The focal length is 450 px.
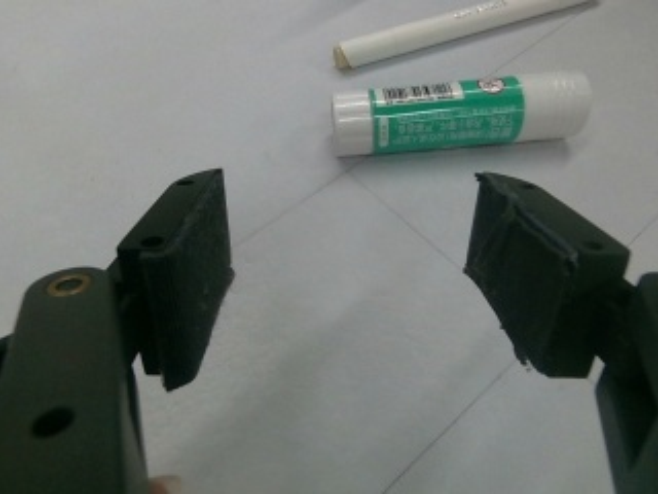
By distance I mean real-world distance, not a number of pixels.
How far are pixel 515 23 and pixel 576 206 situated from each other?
0.12 m

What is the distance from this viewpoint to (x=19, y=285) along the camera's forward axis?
0.522ft

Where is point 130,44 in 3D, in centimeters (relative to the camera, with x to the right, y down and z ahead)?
(-10.5, -10.8, 23.4)

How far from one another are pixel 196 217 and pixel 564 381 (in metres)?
0.12

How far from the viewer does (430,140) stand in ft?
0.57

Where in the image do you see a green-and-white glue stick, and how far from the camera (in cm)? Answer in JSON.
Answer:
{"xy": [461, 114], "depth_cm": 16.6}

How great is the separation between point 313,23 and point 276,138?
0.09 metres

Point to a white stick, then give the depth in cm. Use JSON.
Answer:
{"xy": [461, 27], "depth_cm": 21.6}

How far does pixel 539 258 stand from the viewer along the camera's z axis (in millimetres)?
85

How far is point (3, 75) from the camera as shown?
22.5 cm

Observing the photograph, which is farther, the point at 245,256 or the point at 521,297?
the point at 245,256

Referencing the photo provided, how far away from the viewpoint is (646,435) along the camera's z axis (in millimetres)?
66

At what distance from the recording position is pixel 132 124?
20.1 cm

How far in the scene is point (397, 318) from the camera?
0.484ft

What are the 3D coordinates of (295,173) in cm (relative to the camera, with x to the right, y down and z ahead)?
(-1.4, -3.0, 18.2)

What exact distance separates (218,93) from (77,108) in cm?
6.8

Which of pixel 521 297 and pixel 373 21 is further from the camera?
pixel 373 21

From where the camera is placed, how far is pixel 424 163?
7.16 inches

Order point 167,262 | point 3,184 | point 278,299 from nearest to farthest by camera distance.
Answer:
point 167,262
point 278,299
point 3,184
